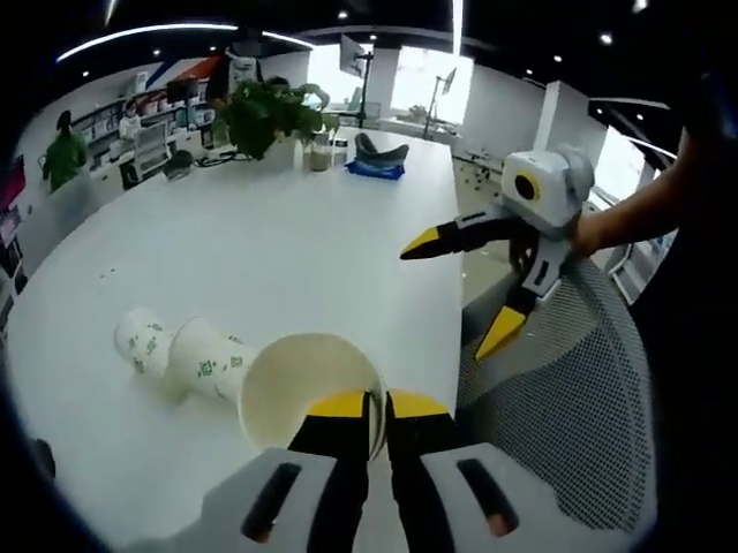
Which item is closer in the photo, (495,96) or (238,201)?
(238,201)

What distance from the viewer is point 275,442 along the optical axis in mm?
94

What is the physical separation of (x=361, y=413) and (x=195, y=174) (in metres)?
0.953

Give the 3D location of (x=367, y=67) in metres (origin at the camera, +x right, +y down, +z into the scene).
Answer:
(-0.066, -1.866, 1.597)

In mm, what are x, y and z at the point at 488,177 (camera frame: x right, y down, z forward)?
(2021, -1733, 3762)

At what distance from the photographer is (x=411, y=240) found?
0.446 metres

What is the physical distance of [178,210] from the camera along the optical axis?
0.450m

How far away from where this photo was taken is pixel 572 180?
0.462 feet

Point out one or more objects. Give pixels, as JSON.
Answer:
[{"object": "mesh chair", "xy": [577, 403]}]

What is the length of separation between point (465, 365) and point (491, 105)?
18.339 ft

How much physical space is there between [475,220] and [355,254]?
0.205 m

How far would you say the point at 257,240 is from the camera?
1.277 ft

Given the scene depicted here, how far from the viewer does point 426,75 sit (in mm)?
3817

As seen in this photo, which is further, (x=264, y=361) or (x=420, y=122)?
(x=420, y=122)

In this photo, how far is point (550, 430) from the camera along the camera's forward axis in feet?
0.490

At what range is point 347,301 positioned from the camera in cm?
31.3

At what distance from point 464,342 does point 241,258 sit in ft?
1.176

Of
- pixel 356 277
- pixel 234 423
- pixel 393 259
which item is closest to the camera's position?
pixel 234 423
